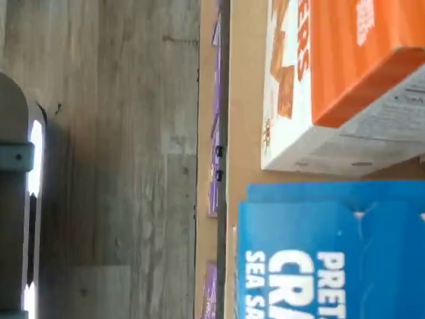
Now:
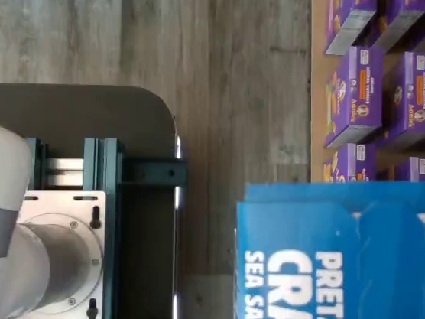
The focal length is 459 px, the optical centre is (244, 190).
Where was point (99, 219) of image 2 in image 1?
out of view
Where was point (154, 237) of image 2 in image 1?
[3, 224]
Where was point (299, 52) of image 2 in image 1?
[191, 42]
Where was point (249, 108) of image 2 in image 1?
[140, 97]
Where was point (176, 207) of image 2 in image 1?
[30, 193]
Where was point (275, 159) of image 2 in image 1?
[166, 149]
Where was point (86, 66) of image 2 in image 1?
out of view
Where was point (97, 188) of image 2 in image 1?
out of view
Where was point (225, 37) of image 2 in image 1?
[115, 24]
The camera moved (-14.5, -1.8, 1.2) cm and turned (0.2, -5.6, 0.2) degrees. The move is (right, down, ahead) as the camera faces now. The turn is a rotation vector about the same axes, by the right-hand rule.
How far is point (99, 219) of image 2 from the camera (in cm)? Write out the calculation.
Match in image 1: out of view, so can't triangulate
Depth ≈ 61.2 cm
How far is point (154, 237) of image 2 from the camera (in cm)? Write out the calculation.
Match in image 1: (3, 224)
Lens distortion: small
Corrected for the turn = (3, 224) rotated by (-0.2, 5.6, -0.2) degrees = (58, 225)
Shift in x = 58 - 154 = -96 px
Pixels from centre = 58 - 244 = -186 px
Depth = (focal length · move right - pixels from centre · move ahead) / shift = (459 · (-14.5) - (-186) · 1.2) / (-96) = (-6655.5 - (-223.2)) / (-96) = -6432.3 / (-96) = 67.0 cm
